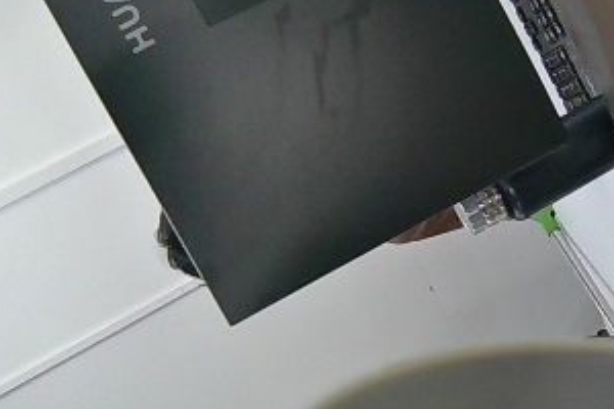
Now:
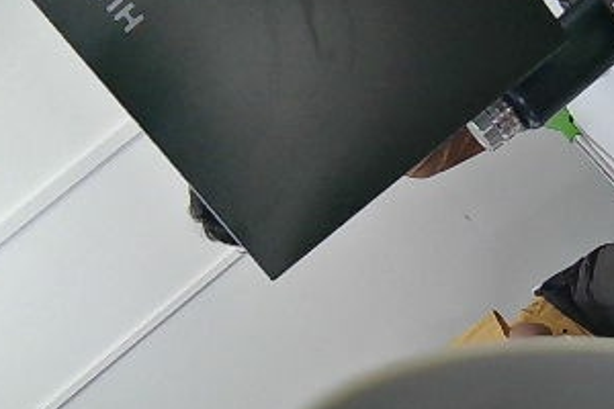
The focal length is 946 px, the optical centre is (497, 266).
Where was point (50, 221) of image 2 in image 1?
[12, 218]
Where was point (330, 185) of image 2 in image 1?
[307, 240]
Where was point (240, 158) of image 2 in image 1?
[222, 197]
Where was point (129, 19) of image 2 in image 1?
[140, 41]
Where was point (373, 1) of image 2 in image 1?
[385, 68]
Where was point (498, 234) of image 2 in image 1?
[459, 311]
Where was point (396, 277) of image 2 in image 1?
[349, 335]
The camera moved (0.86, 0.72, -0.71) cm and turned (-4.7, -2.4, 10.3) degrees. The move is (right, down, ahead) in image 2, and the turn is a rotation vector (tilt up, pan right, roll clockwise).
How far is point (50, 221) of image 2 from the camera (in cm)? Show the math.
Match in image 1: (12, 218)
Lens distortion: small
With the camera's turn undone = (12, 218) rotated by (4.7, 2.4, -10.3) degrees = (52, 225)
Parallax in y = 225 - 221 = 4 px, too small to triangulate
Depth ~ 244.3 cm
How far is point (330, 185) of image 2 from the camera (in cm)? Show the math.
Match in image 1: (307, 240)
Lens distortion: small
With the camera's turn undone = (307, 240) rotated by (4.7, 2.4, -10.3) degrees = (338, 194)
Parallax in y = 194 - 185 = 9 px, too small to triangulate
Depth ~ 74.9 cm
